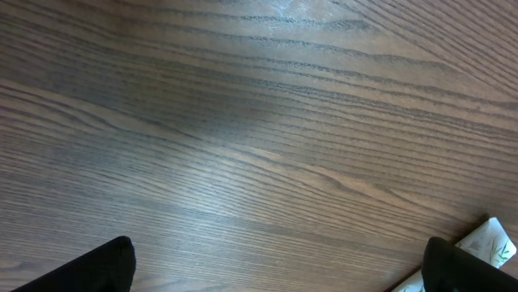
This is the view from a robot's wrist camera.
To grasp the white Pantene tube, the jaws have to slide right.
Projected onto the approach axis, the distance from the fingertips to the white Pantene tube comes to 16.6 cm.
